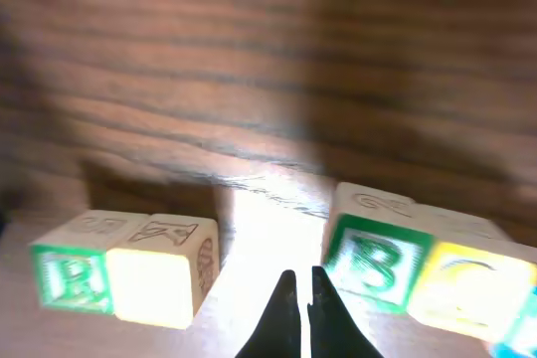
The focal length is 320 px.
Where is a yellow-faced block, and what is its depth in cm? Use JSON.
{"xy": [474, 284], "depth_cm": 10.0}
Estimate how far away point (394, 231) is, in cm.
9.9
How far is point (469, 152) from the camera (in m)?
0.12
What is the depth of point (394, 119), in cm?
11.6
